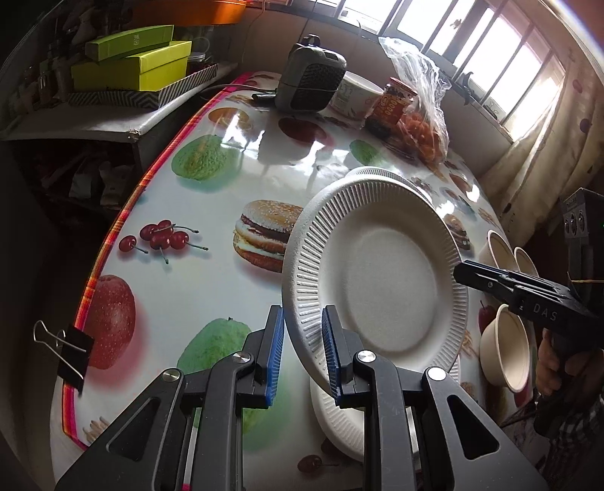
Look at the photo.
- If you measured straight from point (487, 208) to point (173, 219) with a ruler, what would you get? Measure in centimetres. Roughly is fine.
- 69 centimetres
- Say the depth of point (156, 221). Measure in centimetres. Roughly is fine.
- 19 centimetres
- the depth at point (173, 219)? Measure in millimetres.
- 194 millimetres
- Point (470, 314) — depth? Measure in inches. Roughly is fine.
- 10 inches
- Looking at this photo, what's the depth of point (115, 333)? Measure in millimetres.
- 130 millimetres
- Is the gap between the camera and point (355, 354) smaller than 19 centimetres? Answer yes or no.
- yes
